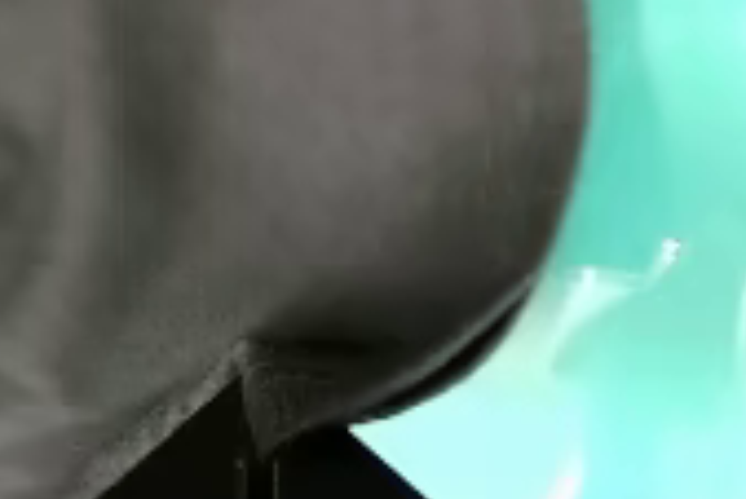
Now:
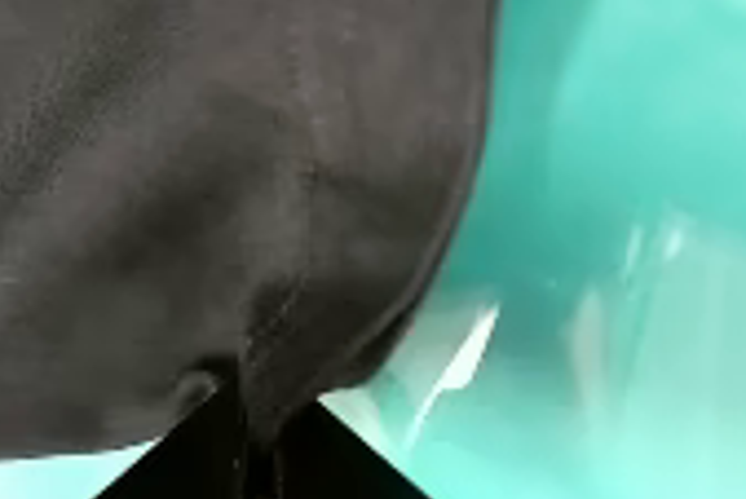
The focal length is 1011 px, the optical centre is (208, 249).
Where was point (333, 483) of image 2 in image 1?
on the gripper
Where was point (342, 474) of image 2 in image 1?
on the gripper
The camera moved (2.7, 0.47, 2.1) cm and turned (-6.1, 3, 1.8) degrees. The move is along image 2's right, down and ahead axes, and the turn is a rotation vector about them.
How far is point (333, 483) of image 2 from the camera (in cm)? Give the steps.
In image 1: it moves with the camera, so can't triangulate
Estimated depth ≈ 12.3 cm
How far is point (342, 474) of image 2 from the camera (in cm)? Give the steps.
In image 1: it moves with the camera, so can't triangulate
Estimated depth ≈ 12.6 cm
